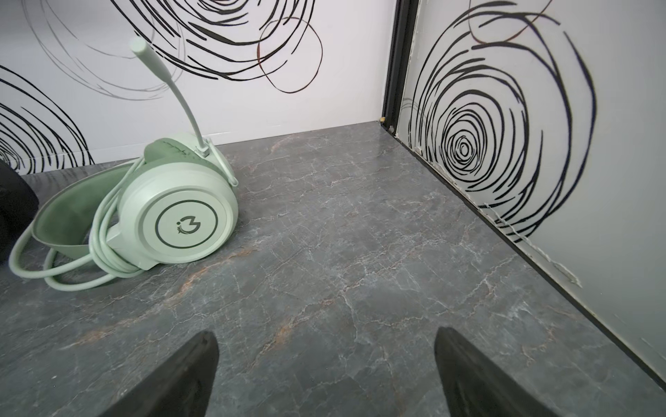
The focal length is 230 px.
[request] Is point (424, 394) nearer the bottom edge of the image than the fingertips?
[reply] Yes.
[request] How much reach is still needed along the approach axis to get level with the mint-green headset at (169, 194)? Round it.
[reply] 12 centimeters forward.
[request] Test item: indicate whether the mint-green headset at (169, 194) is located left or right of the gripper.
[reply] For the mint-green headset at (169, 194), it's left.
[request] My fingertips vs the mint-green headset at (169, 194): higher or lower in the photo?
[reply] In the photo, the fingertips appear lower than the mint-green headset at (169, 194).
